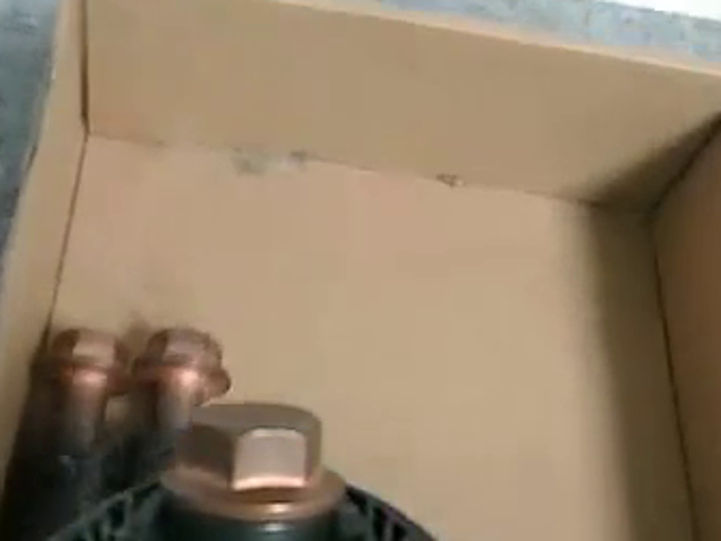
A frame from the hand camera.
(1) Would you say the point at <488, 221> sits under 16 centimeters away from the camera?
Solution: No
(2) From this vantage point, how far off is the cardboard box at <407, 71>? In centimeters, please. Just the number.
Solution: 24.8
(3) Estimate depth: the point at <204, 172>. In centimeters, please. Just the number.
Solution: 26.1
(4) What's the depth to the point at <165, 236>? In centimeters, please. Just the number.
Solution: 24.9
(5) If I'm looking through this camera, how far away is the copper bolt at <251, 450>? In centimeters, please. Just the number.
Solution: 11.3
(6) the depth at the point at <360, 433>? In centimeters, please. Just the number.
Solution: 23.0
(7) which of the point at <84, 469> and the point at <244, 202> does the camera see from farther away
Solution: point at <244, 202>
